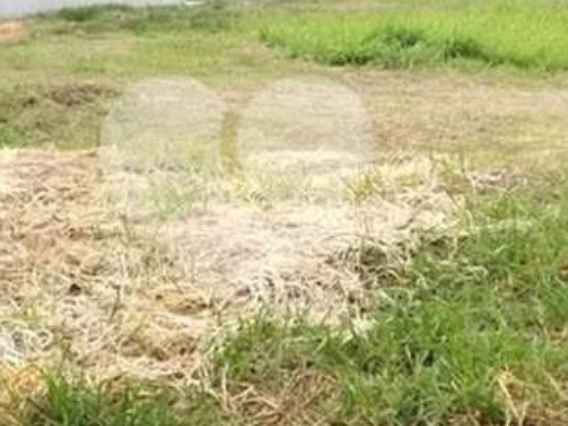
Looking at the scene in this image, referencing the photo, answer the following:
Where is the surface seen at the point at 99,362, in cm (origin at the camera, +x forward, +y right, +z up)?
(215, -36, -29)

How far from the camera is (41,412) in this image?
1.91 metres

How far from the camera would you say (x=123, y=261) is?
2620 mm

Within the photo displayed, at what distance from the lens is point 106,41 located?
863 cm

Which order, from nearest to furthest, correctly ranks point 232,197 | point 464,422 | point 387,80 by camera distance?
point 464,422
point 232,197
point 387,80

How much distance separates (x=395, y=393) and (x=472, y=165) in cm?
167

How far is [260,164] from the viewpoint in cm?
356

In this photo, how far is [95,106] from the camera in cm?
499

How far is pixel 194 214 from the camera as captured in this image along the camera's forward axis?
292 cm

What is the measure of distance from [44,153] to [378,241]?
5.12ft

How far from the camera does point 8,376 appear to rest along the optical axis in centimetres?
201

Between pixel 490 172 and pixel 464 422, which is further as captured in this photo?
pixel 490 172

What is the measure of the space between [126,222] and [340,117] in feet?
6.89

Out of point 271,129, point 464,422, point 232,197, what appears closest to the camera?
point 464,422

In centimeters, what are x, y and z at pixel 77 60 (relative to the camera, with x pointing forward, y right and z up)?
(715, -135, 100)

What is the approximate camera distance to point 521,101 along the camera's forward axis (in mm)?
5396

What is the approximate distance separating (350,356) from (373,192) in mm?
954

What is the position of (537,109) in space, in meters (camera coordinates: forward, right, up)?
(5.10, 1.16, 0.48)

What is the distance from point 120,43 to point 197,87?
2.86 meters

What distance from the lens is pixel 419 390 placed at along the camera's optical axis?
82.1 inches

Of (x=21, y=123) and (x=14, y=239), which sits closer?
(x=14, y=239)

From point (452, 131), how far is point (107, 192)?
1735mm

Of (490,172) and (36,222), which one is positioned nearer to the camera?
(36,222)
